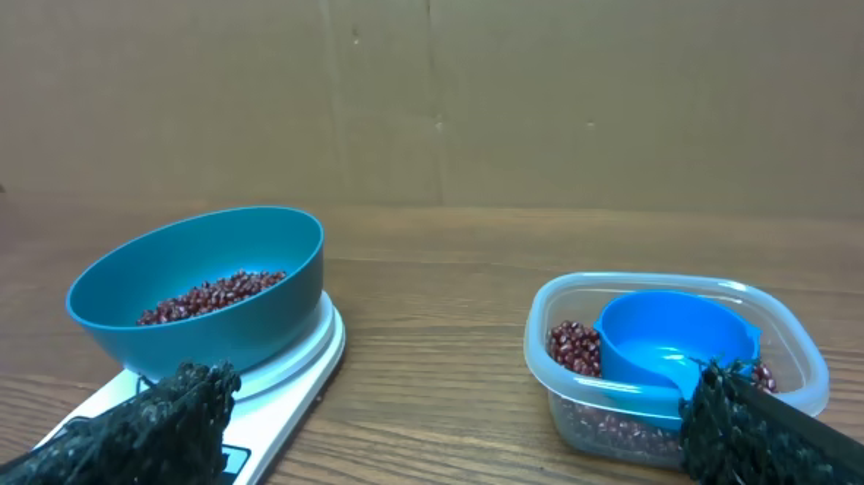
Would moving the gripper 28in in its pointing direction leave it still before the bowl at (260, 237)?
no

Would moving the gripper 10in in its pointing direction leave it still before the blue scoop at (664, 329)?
no

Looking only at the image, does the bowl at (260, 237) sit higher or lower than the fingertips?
higher

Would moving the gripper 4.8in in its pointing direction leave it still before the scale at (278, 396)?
yes

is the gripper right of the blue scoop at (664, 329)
no

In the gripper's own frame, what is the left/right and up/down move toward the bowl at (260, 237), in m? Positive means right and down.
-0.182, 0.117

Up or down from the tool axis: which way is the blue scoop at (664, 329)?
down

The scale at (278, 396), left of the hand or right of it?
left

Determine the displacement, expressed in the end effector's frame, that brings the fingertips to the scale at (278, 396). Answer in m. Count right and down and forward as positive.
-0.126, 0.170, 0.168

